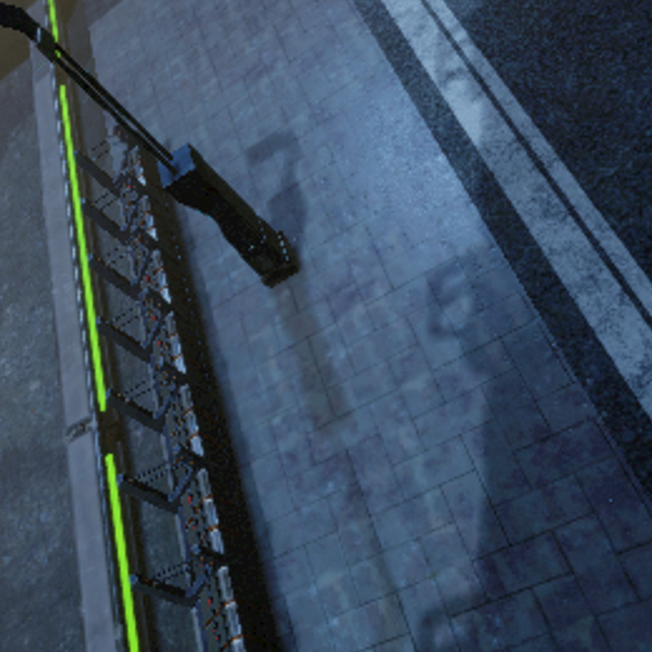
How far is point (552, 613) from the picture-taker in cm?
794

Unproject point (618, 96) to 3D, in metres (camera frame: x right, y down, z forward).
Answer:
(3.30, -2.71, 10.02)

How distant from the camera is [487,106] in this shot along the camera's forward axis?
426 inches

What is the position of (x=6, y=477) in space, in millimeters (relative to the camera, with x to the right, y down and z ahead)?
(-5665, 2675, 13484)

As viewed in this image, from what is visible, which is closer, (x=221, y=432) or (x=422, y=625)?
(x=422, y=625)

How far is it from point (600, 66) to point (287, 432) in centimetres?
585

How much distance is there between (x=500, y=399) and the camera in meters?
9.03

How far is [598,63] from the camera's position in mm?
10353

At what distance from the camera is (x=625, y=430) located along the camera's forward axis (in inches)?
329

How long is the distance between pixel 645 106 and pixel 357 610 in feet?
21.3

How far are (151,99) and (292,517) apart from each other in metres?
8.65

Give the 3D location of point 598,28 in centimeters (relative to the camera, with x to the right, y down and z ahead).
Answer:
(327, -372, 1058)

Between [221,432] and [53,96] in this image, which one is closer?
[221,432]

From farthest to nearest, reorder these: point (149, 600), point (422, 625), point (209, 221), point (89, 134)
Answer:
point (89, 134)
point (209, 221)
point (149, 600)
point (422, 625)

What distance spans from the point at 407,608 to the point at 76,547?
16.8ft

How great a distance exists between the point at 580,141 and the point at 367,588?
5662 mm

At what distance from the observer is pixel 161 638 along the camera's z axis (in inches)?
423

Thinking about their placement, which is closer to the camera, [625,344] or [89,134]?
[625,344]

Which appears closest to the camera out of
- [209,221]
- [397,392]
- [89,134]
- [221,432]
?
[397,392]

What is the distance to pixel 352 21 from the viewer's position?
12.8m

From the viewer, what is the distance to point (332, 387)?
10.0m

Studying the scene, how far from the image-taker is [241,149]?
12689 millimetres

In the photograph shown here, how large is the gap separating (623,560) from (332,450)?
10.4 ft
